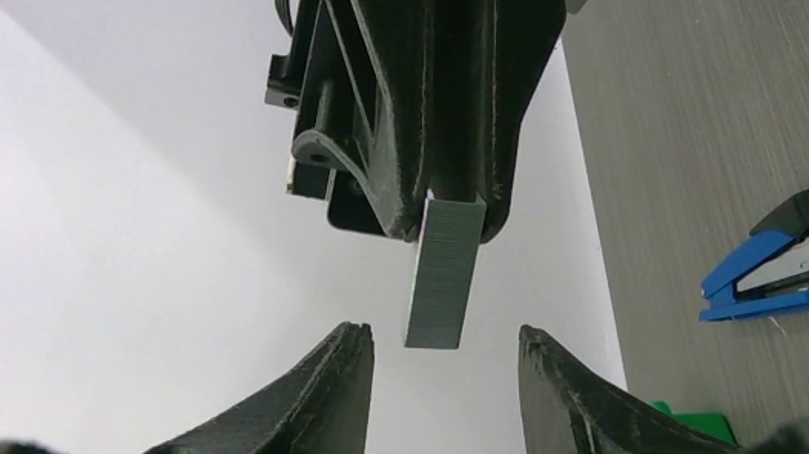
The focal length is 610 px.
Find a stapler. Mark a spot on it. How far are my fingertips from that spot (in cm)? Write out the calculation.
Where the fingertips would meet: pixel (443, 339), depth ≈ 14.9 cm
Stapler: pixel (791, 247), depth ≈ 36.5 cm
Forward = object depth − fingertip depth = 36.5 − 14.9 = 21.6 cm
Right of the fingertips ≈ 20.7 cm
Down from the fingertips ≈ -2.9 cm
Straight-line distance = √(forward² + right² + down²) = √(21.6² + 20.7² + (-2.9)²) = 30.1 cm
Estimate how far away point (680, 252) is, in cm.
55.9
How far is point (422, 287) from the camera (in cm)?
12.5
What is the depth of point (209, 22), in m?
0.848
